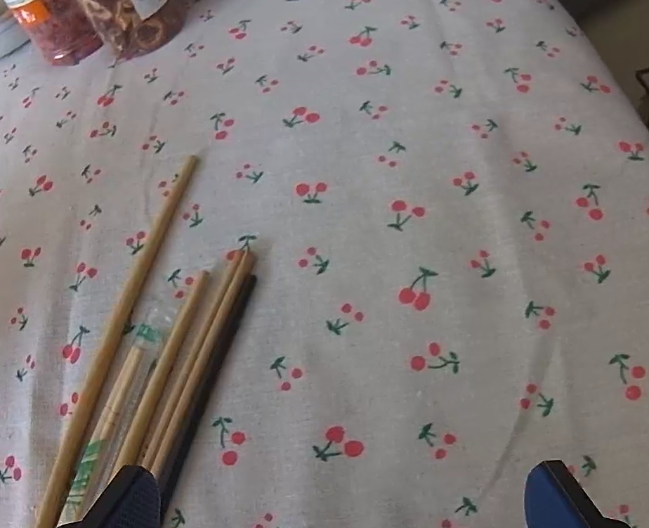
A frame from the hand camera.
- the depth at the point at (411, 516)?
a. 344 mm
b. 162 mm
c. 76 mm
d. 732 mm
- b.
- Give me the range from the camera to the point at (380, 509).
a. 83 mm
b. 649 mm
c. 165 mm
d. 327 mm
- c.
- Need to know the nearer one: the point at (617, 97) or the point at (594, 334).
a. the point at (594, 334)
b. the point at (617, 97)
- a.
- I'd like the distance from the camera to the point at (577, 496).
a. 72 mm
b. 38 mm
c. 136 mm
d. 256 mm
- a.
- Checking: how far is the point at (605, 125) from my camera right now?
a. 71 mm
b. 221 mm
c. 125 mm
d. 40 mm
- b.
